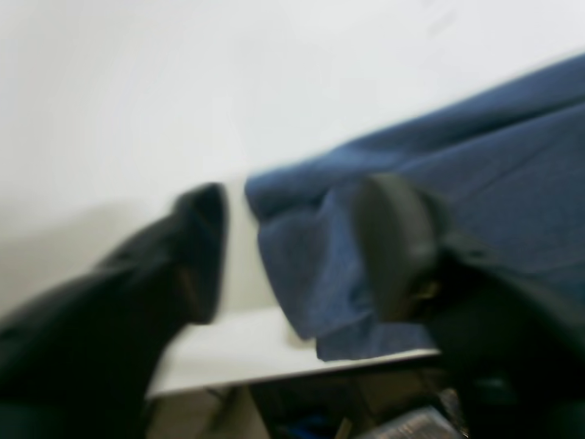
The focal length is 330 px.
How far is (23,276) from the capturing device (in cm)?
27.4

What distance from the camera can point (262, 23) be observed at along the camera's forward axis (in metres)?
0.173

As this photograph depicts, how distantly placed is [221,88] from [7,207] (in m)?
0.195

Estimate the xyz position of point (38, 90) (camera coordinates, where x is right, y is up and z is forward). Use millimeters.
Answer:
(-162, 82, 218)

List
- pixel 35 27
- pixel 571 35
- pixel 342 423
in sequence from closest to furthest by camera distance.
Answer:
pixel 571 35
pixel 35 27
pixel 342 423

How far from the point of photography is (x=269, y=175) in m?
0.196

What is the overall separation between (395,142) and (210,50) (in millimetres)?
113

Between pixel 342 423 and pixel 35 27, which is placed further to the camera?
pixel 342 423

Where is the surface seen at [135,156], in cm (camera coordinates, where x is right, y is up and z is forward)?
(-10.0, 4.1, 21.8)

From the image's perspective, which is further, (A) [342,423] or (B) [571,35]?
(A) [342,423]

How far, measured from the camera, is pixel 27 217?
254 millimetres

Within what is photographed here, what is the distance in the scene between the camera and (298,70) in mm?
177

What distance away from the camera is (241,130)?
0.642 feet

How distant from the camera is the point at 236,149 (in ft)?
0.657

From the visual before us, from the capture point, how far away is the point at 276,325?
236mm

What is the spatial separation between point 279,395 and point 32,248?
474mm

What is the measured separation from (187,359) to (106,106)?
0.192 meters

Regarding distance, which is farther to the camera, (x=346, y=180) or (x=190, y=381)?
(x=190, y=381)

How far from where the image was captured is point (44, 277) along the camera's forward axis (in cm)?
26.9

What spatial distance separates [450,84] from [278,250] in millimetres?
127

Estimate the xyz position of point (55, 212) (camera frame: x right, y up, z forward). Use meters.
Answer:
(-0.171, 0.005, 0.247)

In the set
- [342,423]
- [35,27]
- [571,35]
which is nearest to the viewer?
[571,35]

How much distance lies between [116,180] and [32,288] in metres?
0.133
